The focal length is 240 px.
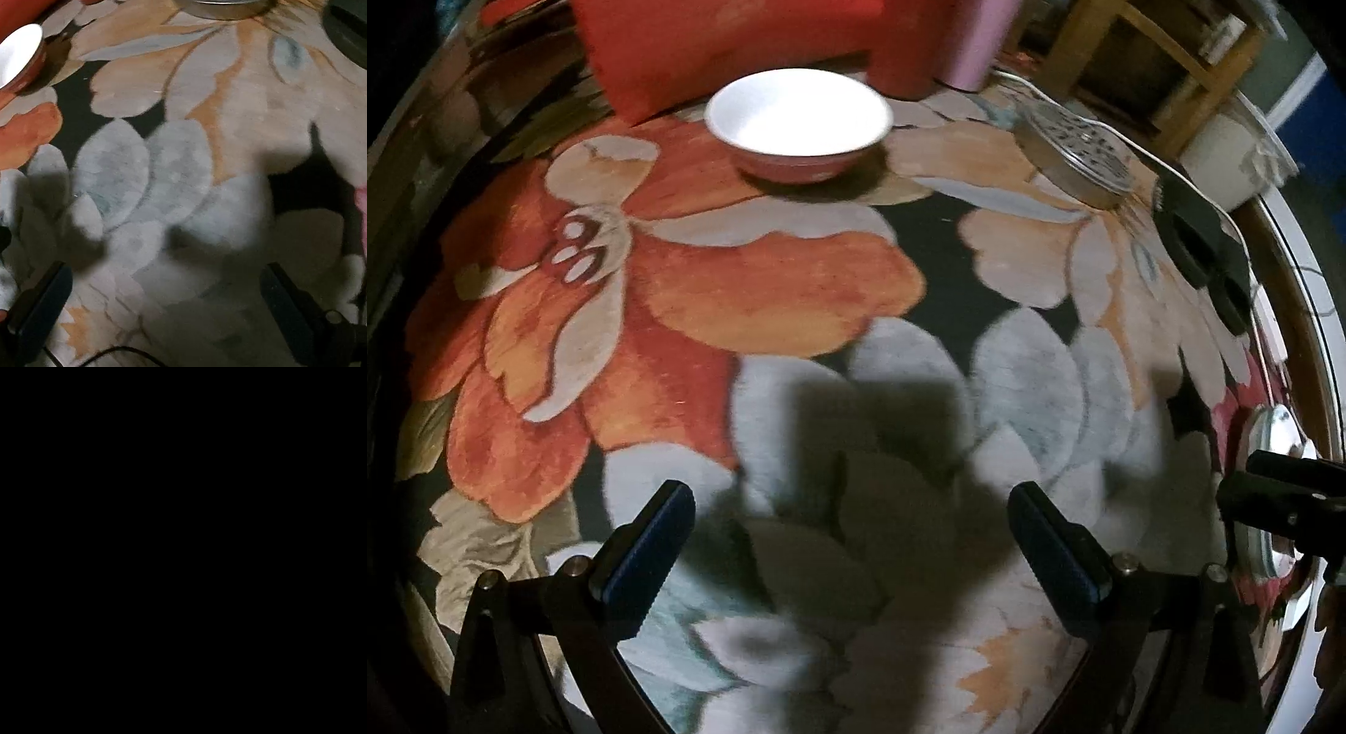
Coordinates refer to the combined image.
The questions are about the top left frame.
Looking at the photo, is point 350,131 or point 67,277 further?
point 350,131

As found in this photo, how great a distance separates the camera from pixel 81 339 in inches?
7.58

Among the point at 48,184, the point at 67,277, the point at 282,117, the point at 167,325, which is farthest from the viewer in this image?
the point at 48,184

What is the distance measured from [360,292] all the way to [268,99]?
203mm

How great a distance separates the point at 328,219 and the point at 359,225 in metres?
0.036

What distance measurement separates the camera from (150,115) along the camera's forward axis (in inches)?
8.82

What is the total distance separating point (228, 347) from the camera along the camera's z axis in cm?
17.5

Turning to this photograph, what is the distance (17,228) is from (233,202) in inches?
9.21

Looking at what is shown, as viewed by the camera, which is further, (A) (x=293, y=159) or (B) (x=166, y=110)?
(B) (x=166, y=110)

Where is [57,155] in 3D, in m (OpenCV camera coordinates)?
(-0.133, -0.032, 0.232)

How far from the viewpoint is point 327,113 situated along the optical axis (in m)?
0.201

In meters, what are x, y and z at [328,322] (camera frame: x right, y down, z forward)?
(0.052, 0.046, 0.063)

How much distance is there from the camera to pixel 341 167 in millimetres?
190

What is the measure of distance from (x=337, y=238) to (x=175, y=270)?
148mm

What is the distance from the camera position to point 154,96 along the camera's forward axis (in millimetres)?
228

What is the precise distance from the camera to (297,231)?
0.613ft

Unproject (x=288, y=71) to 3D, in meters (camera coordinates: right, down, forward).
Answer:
(0.109, -0.115, 0.214)

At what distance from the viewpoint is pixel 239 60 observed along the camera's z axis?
0.223 meters

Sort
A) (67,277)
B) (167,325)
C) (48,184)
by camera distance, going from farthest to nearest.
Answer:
(48,184)
(167,325)
(67,277)

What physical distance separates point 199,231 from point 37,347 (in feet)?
0.504

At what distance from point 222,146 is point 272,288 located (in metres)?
0.138

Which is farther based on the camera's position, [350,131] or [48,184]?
[48,184]

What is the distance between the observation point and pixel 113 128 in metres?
0.227
